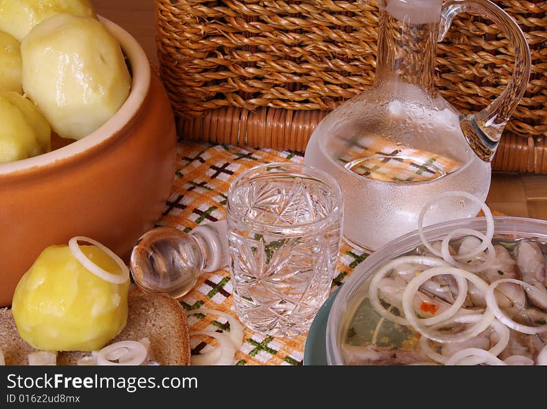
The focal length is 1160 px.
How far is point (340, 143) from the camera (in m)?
0.548
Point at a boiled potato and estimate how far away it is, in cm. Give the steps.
Position in the image: (74, 74)
Edge pixels: (53, 17), (93, 130)
Apparent size = √((93 − 53)² + (130 − 17)²) = 120 px
Actual size ≈ 5.3 cm
Depth = focal length × actual size ÷ apparent size = 1160 × 5.3 ÷ 120 = 51.2 cm
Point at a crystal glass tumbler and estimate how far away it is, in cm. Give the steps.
Position in the image: (282, 245)
Edge pixels: (276, 336), (288, 163)
Apparent size = √((288 − 276)² + (336 − 163)²) = 173 px
Actual size ≈ 7.5 cm
Depth = focal length × actual size ÷ apparent size = 1160 × 7.5 ÷ 173 = 50.3 cm
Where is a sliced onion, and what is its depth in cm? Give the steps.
Position in the image: (421, 322)
Edge pixels: (403, 291), (491, 322)
Apparent size = √((491 − 403)² + (322 − 291)²) = 93 px
Actual size ≈ 3.8 cm
Depth = focal length × actual size ÷ apparent size = 1160 × 3.8 ÷ 93 = 47.4 cm
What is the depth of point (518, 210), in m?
0.592
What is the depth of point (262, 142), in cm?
63.0
